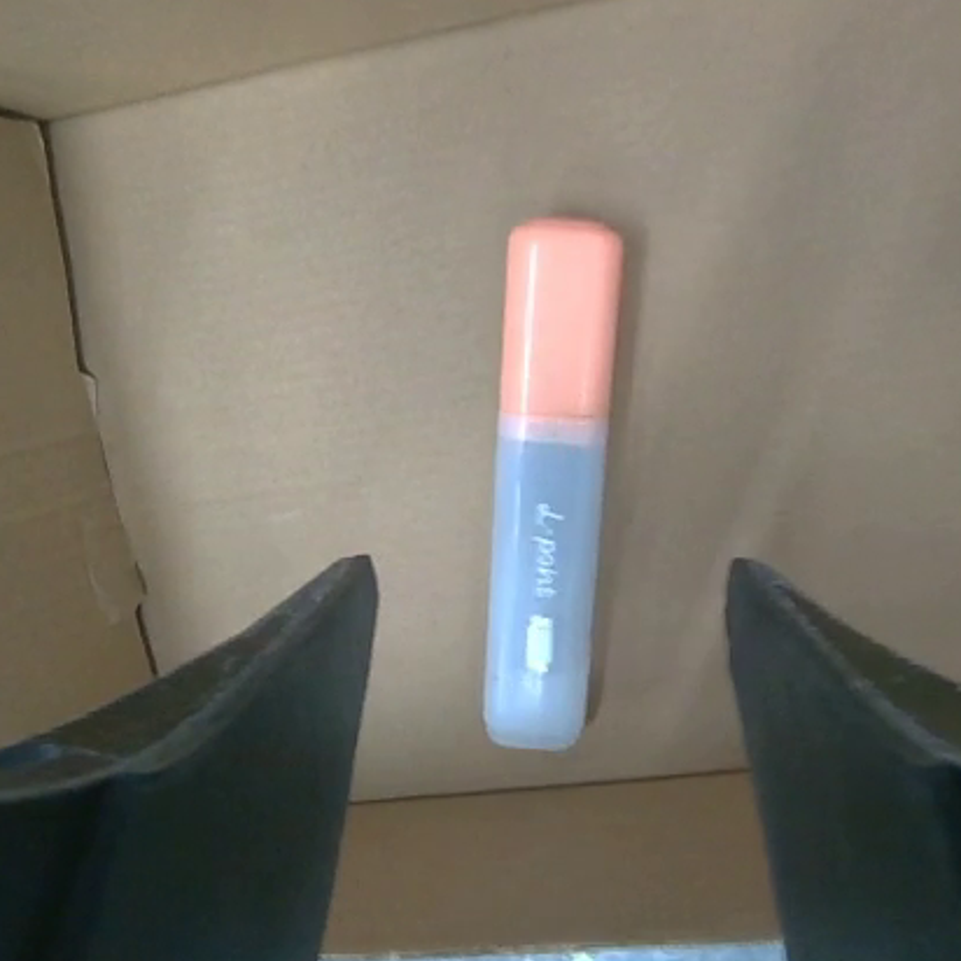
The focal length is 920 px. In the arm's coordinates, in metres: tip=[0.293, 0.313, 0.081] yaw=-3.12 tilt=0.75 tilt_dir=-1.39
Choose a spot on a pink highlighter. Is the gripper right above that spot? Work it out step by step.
Pink highlighter: pixel (563, 274)
Where the gripper would land: (584, 519)
Offset right in the image ≈ -0.004 m
Offset up in the image ≈ 0.052 m
Image right, in the arm's axes = (cos(yaw), sin(yaw)) = (cos(-3.12), sin(-3.12)) = (-1.000, -0.022)
Image up, in the arm's axes = (-sin(yaw), cos(yaw)) = (0.022, -1.000)
Move = offset right × image right + offset up × image up = -0.004 × (-1.000, -0.022) + 0.052 × (0.022, -1.000) = (0.005, -0.052) m
Target = tip + move = (0.293, 0.313) + (0.005, -0.052) = (0.298, 0.261) m
Length of the move = √(0.005² + (-0.052)²) = 0.052 m
Lined up (within 0.02 m)? 0.052 ≥ 0.02, so no
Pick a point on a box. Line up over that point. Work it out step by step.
Box: pixel (948, 159)
Where the gripper would land: (584, 519)
Offset right in the image ≈ 0.076 m
Offset up in the image ≈ 0.076 m
Image right, in the arm's axes = (cos(yaw), sin(yaw)) = (cos(-3.12), sin(-3.12)) = (-1.000, -0.022)
Image up, in the arm's axes = (-sin(yaw), cos(yaw)) = (0.022, -1.000)
Move = offset right × image right + offset up × image up = 0.076 × (-1.000, -0.022) + 0.076 × (0.022, -1.000) = (-0.074, -0.078) m
Target = tip + move = (0.293, 0.313) + (-0.074, -0.078) = (0.219, 0.235) m
Length of the move = √((-0.074)² + (-0.078)²) = 0.108 m
Already lined up (within 0.02 m)? 0.108 ≥ 0.02, so no
